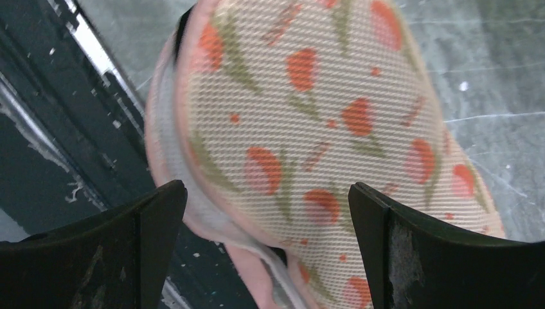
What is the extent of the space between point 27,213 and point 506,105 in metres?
0.38

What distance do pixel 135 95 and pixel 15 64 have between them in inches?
2.64

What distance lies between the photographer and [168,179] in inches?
6.39

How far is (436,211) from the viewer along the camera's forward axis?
0.19 metres

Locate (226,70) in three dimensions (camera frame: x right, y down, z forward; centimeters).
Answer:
(-2.4, -3.9, 13.2)

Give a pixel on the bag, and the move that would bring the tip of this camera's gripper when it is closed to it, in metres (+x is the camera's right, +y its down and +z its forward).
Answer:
[334,129], offset (0.038, -0.032, 0.010)

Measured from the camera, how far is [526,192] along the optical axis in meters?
0.27

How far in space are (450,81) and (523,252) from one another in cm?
21.3

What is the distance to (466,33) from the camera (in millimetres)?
209

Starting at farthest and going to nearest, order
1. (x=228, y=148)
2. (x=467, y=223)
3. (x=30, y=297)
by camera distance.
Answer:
(x=467, y=223) → (x=228, y=148) → (x=30, y=297)

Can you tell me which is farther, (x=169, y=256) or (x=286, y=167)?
(x=286, y=167)

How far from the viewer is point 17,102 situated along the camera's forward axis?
170mm

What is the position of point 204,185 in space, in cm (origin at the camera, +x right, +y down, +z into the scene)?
(-4.1, 1.8, 15.6)

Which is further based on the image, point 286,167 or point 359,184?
point 286,167

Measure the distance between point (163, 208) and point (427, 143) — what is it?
0.505ft

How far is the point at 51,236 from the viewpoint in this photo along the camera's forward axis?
74 millimetres

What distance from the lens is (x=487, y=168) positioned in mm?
251

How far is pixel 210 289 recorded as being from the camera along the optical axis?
23.9 centimetres
